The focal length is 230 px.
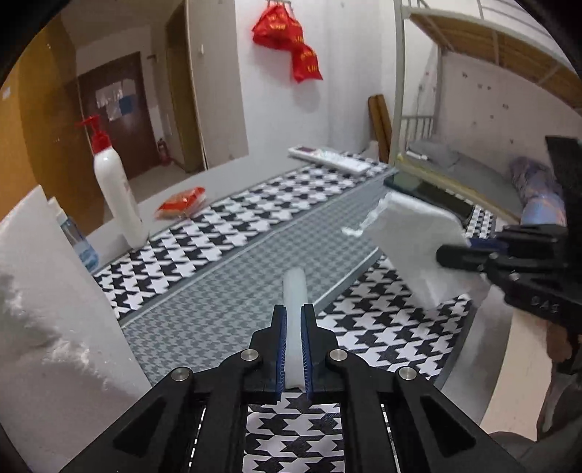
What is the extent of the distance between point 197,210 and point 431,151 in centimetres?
152.6

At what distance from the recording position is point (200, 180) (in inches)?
16.92

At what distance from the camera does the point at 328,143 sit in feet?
5.76

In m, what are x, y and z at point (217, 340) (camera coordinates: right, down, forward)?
(-0.062, 0.086, 0.168)

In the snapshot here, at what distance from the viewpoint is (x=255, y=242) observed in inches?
10.41

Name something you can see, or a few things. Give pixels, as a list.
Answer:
- pale foam stick (295, 291)

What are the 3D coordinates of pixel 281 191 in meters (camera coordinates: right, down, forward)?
(-0.015, -0.074, 0.363)

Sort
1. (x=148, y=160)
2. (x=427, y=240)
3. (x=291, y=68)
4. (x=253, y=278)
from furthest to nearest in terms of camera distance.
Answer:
(x=148, y=160) → (x=291, y=68) → (x=253, y=278) → (x=427, y=240)

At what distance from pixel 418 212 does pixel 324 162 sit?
1.063 feet

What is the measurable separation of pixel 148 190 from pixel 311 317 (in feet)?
9.67

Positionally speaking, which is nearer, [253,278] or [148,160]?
[253,278]

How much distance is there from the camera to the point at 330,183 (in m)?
0.38

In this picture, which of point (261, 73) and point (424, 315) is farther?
point (261, 73)

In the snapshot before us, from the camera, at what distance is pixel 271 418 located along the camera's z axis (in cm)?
11.6

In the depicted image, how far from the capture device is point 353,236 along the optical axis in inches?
10.33

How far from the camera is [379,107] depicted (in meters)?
1.88

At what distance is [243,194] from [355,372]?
0.34m

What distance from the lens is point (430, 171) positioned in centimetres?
114.9
